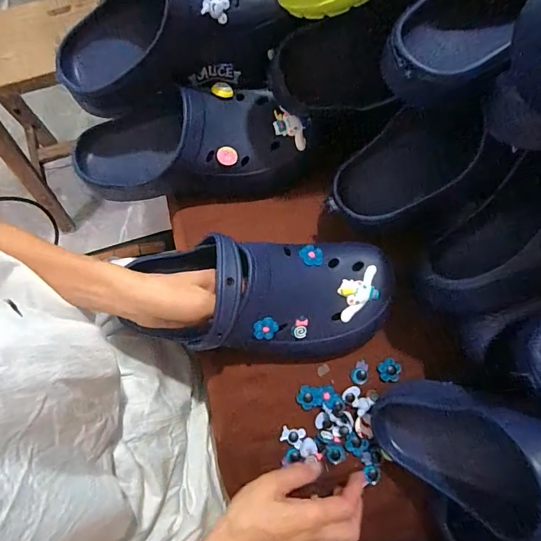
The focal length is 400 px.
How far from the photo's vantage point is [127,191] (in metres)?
0.468

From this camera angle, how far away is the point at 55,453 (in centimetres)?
27.8

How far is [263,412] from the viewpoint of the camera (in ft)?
1.468

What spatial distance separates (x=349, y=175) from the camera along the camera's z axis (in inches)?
17.67

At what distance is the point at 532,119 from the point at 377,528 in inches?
16.61

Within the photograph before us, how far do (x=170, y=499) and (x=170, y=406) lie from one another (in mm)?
126

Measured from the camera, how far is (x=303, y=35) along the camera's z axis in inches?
15.87

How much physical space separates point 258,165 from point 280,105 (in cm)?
7.0

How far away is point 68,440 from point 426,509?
36.7 centimetres

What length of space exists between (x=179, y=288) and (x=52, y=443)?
14.9cm

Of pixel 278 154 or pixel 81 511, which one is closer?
pixel 81 511

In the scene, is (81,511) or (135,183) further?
(135,183)

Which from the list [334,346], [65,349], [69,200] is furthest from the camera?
[69,200]

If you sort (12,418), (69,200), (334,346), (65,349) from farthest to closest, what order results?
(69,200)
(334,346)
(65,349)
(12,418)

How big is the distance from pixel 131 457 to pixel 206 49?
436mm

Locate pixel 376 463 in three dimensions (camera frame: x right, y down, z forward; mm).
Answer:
(115, 209, 432)

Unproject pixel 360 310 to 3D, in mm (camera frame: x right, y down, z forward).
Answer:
(93, 41, 412)

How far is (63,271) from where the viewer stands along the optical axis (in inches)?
13.80

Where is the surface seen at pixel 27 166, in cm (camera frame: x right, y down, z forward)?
(-56.1, -24.1, 92.2)

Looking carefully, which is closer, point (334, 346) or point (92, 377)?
point (92, 377)

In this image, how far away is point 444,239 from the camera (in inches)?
16.44

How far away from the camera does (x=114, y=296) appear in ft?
1.173

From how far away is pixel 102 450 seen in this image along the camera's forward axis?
35.6cm
